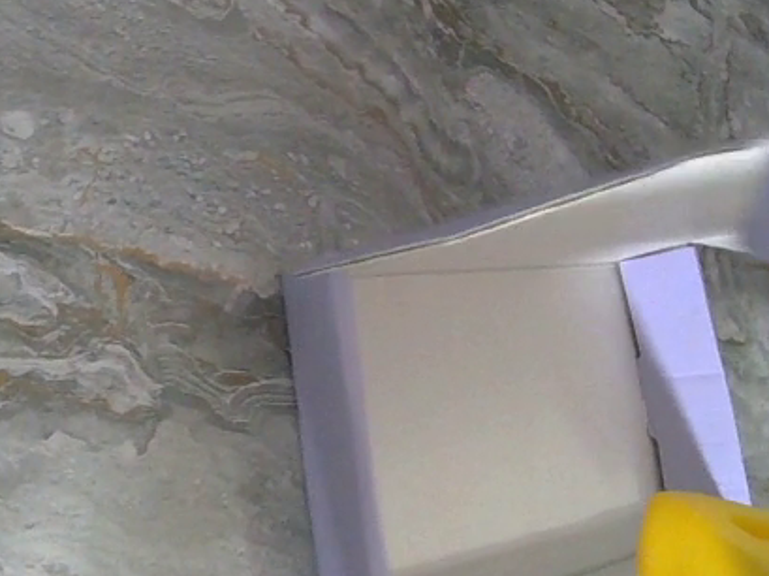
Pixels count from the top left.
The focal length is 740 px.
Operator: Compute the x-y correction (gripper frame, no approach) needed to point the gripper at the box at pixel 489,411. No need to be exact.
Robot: Go 0.08 m to the right and 0.12 m down.
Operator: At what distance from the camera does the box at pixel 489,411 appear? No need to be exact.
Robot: Roughly 0.32 m from the viewpoint.
